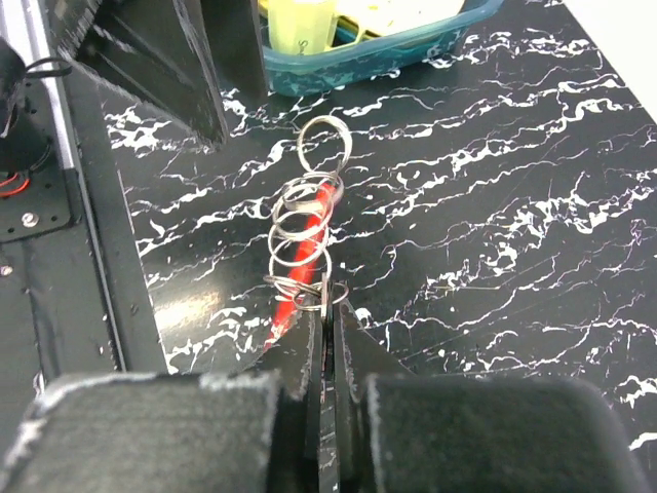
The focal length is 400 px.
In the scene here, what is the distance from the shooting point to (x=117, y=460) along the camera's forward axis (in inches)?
1.18

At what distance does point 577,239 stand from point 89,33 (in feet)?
1.674

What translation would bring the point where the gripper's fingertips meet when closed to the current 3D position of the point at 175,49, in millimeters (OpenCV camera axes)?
(-72, -113, 37)

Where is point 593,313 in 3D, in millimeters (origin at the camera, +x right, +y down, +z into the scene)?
(293, 71, 447)

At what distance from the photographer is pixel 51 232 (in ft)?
1.332

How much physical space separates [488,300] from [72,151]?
48.8cm

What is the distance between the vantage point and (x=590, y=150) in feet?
1.745

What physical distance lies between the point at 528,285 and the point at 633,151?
272 millimetres

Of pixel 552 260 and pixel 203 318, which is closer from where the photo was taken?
pixel 203 318

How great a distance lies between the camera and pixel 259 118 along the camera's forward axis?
48.8 centimetres

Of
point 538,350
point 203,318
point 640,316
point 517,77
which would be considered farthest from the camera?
point 517,77

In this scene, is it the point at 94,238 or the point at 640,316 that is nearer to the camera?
the point at 94,238

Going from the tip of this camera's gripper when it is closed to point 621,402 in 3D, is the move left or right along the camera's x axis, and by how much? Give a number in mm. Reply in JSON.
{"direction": "right", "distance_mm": 26}

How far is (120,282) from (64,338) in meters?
0.069

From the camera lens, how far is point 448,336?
0.418 m

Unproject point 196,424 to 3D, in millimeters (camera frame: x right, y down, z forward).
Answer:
(-11, 14, 32)

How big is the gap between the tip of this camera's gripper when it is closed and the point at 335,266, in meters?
0.283

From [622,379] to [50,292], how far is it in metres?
0.591

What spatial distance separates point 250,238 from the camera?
0.433m

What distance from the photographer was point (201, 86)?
19.6cm

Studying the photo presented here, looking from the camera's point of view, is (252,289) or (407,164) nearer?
(252,289)

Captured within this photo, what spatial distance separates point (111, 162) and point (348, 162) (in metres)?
0.269

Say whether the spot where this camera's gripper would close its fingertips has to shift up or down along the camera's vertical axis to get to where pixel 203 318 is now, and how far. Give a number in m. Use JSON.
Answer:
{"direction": "down", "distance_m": 0.048}

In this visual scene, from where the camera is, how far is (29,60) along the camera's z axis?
1.574ft

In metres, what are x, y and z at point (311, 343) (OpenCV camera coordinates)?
(-0.005, 0.024, 0.103)

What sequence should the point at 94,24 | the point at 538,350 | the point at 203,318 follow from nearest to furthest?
the point at 94,24 → the point at 203,318 → the point at 538,350

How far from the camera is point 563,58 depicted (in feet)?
1.935
